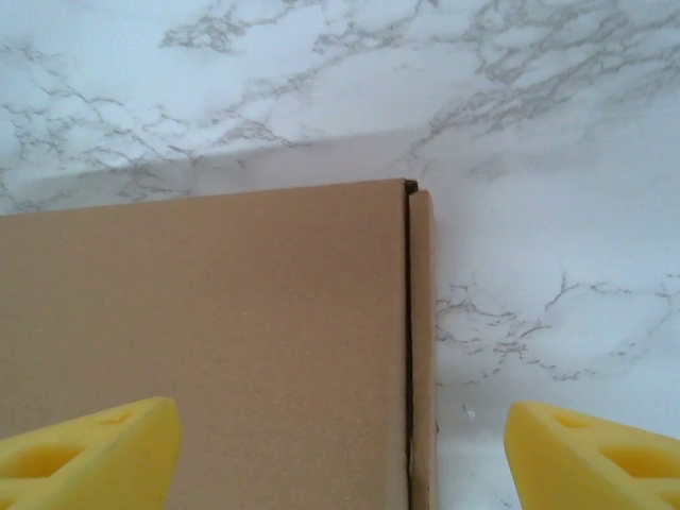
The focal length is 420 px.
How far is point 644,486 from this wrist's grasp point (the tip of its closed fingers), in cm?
5.5

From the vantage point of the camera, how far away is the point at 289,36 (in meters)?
0.256

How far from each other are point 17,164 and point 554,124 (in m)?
0.373

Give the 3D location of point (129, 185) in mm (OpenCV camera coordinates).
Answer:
(-144, -50, 283)

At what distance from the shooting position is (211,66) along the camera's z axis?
272 millimetres

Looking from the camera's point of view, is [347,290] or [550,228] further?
[550,228]

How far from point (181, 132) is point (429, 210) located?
0.593ft

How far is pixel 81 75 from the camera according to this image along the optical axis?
309 mm

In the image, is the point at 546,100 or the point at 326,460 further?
the point at 546,100

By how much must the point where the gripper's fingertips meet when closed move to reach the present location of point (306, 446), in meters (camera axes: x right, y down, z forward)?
(-0.014, 0.038, 0.070)

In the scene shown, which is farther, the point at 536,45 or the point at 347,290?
the point at 536,45

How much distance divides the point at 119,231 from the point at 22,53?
0.778 feet

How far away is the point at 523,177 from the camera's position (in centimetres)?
20.6

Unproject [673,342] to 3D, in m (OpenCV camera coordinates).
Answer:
(0.145, 0.037, 0.180)

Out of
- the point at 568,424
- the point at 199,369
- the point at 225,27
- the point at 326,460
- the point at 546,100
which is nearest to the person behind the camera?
the point at 568,424

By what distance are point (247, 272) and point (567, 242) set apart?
15.1 cm

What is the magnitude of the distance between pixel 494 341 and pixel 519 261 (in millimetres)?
41

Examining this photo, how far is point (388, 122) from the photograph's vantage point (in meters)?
0.231

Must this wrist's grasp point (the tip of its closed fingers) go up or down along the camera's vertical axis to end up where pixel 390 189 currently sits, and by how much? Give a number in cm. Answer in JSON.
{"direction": "up", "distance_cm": 6.6}

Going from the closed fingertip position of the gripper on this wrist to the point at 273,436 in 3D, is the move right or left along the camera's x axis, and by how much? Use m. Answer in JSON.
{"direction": "left", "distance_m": 0.027}

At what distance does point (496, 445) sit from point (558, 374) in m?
0.045

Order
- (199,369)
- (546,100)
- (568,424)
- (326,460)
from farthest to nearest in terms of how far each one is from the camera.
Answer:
(546,100) → (199,369) → (326,460) → (568,424)

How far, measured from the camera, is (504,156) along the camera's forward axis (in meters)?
0.210

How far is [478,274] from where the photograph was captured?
0.208 metres

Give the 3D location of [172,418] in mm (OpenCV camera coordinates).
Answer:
(-37, 35, 92)

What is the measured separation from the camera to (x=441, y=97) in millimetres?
223

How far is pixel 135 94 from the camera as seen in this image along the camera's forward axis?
0.953ft
